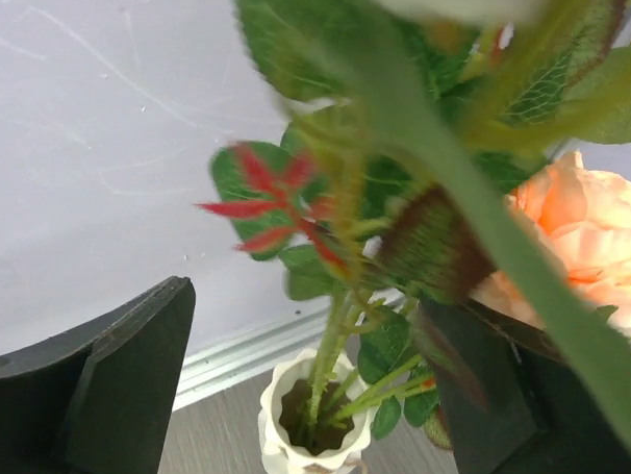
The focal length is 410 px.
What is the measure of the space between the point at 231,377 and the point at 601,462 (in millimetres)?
470

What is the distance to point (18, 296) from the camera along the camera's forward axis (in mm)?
318

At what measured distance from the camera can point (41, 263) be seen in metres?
0.303

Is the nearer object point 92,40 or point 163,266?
point 92,40

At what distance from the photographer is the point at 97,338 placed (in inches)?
3.58

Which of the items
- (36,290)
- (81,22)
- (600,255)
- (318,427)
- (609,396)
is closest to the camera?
(609,396)

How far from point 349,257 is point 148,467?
0.261 feet

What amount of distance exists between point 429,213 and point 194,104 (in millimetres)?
215

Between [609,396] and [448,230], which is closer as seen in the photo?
[609,396]

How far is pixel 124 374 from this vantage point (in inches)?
3.79

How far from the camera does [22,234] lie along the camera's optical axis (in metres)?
0.277

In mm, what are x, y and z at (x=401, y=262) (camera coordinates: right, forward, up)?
(21, 99, -6)

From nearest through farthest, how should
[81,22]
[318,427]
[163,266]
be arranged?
[81,22]
[318,427]
[163,266]

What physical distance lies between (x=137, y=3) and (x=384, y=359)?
8.79 inches

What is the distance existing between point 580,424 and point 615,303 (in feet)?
0.281

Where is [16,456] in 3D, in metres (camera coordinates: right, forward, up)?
(-0.047, 0.063, -0.034)

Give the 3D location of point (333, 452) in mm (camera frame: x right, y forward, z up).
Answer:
(11, 234, -125)

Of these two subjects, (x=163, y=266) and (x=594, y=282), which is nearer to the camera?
(x=594, y=282)

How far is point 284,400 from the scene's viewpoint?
0.265 meters

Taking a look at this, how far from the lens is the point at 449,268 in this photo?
91mm

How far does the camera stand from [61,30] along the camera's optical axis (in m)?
0.198

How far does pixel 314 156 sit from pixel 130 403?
76 mm

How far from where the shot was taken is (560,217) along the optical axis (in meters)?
0.137
